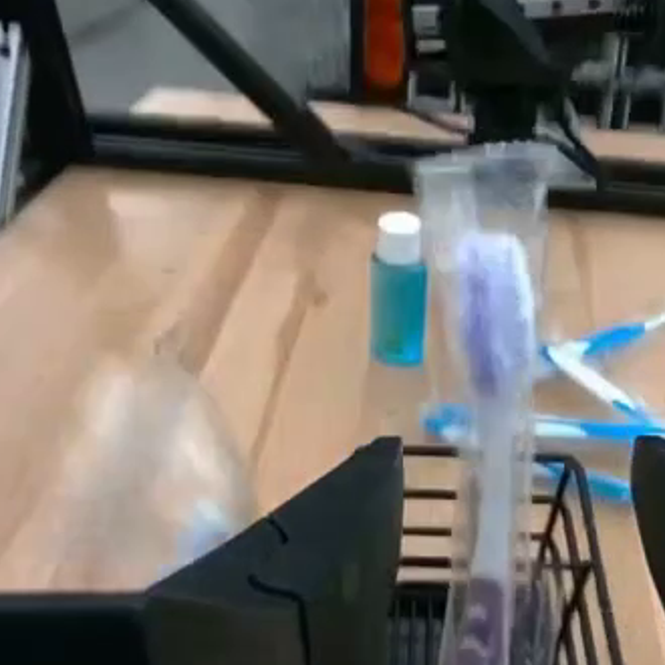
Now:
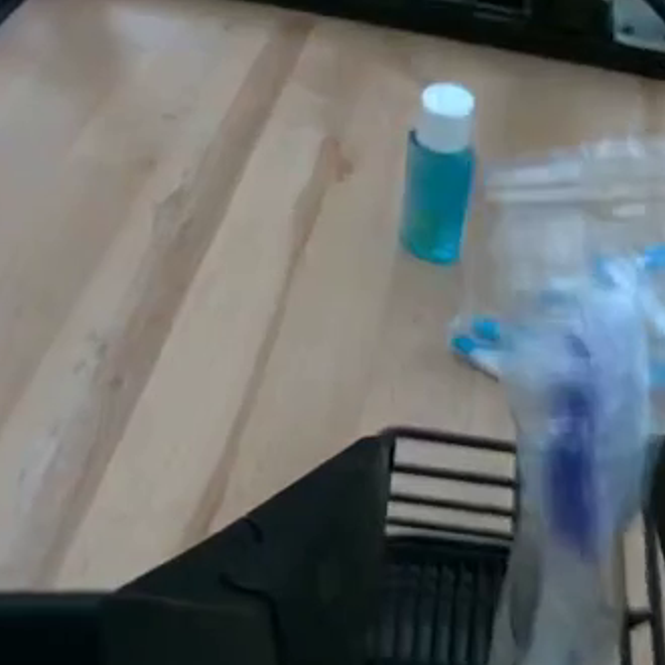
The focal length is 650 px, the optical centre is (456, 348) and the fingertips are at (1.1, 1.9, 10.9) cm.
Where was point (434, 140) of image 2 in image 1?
[391, 255]
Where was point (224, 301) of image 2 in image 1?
[219, 411]
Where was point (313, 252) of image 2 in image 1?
[294, 366]
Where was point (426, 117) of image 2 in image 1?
[382, 238]
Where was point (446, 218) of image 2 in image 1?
[409, 326]
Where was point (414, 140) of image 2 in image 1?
[374, 259]
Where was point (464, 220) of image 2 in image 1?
[425, 326]
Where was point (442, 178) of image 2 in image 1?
[402, 294]
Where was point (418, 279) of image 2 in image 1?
[389, 380]
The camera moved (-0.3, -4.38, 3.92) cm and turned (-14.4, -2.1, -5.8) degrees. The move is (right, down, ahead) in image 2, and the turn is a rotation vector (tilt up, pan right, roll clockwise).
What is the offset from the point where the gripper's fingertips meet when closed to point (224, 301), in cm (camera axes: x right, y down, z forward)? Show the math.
In image 1: (219, 411)
Lens distortion: small
With the camera's turn undone = (219, 411) rotated by (14.4, 2.1, 5.8) degrees = (246, 224)
Parallax in y = 224 − 301 = -77 px
Pixels from centre = 224 − 348 = -124 px
Depth = (focal length × move down − pixels from centre × move ahead) / parallax = (650 × (-4.38) − (-124) × 3.92) / (-77) = (-2847 − (-486.08)) / (-77) = -2360.92 / (-77) = 30.7 cm
Right of the camera = (x − centre x) × depth / focal length = (224 − 456) × 30.7 / 650 = -11.0 cm
Down from the camera = (y − centre y) × depth / focal length = (301 − 348) × 30.7 / 650 = -2.2 cm
From the fingertips = (right, down, depth) − fingertips = (-11.0, -2.2, 30.7) − (1.1, 1.9, 10.9) = (-12.1, -4.1, 19.8) cm
Between the fingers? no
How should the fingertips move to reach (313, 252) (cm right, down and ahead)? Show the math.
In image 1: (294, 366)
Lens distortion: small
With the camera's turn undone = (294, 366) rotated by (14.4, 2.1, 5.8) degrees = (322, 185)
Parallax in y = 185 − 252 = -67 px
Pixels from centre = 185 − 348 = -163 px
Depth = (focal length × move down − pixels from centre × move ahead) / parallax = (650 × (-4.38) − (-163) × 3.92) / (-67) = (-2847 − (-638.96)) / (-67) = -2208.04 / (-67) = 33.0 cm
Right of the camera = (x − centre x) × depth / focal length = (313 − 456) × 33.0 / 650 = -7.3 cm
Down from the camera = (y − centre y) × depth / focal length = (252 − 348) × 33.0 / 650 = -4.9 cm
From the fingertips = (right, down, depth) − fingertips = (-7.3, -4.9, 33.0) − (1.1, 1.9, 10.9) = (-8.4, -6.8, 22.1) cm
Between the fingers? no
